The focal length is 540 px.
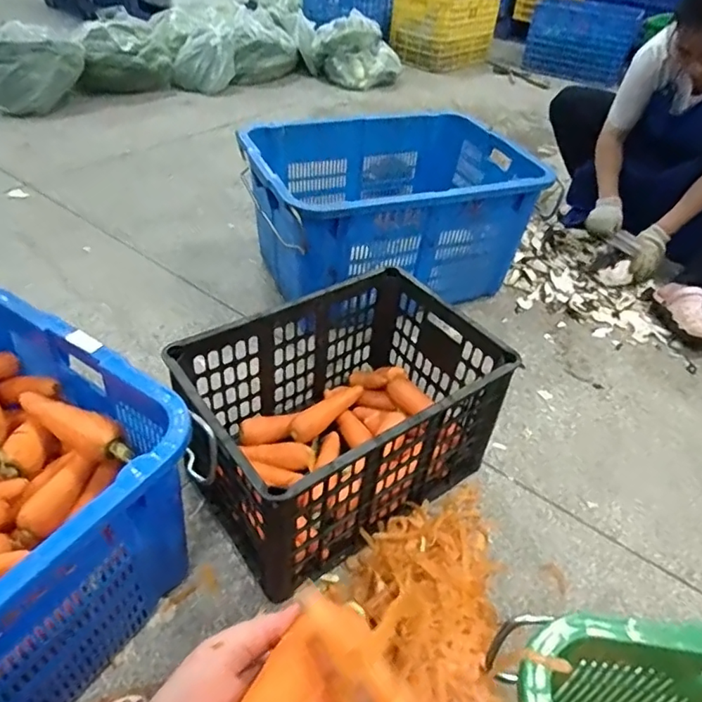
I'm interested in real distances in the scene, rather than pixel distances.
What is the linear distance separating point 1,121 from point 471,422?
7.206 ft

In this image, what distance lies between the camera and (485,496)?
1035mm

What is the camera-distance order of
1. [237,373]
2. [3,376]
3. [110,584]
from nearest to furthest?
[110,584]
[3,376]
[237,373]

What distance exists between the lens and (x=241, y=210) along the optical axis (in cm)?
195.3

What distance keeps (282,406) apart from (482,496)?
432 millimetres

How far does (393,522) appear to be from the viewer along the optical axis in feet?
3.155

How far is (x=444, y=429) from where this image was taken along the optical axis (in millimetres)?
895

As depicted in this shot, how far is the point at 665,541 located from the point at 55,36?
8.511 feet

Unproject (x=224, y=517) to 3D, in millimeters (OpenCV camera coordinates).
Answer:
(-224, 293, 956)

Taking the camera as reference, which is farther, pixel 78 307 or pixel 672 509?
pixel 78 307

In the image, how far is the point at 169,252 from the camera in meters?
1.563

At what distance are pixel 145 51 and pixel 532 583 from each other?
2599 mm

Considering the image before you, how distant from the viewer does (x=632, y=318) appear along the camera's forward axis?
1502 millimetres

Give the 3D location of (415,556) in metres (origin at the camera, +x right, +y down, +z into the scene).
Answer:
(0.107, 0.341, 0.901)

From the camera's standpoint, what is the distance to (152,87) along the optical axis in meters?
2.460

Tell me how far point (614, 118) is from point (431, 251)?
2.537 feet

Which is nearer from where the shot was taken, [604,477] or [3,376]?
[3,376]

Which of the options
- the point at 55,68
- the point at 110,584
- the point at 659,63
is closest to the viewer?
the point at 110,584

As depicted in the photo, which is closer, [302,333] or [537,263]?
[302,333]

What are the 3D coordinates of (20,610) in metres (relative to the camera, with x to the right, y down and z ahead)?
(-0.317, 0.249, 0.520)

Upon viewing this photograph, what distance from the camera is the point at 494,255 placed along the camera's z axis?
140.0 cm

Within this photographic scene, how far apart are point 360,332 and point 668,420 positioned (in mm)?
723

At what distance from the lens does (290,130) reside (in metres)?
1.421
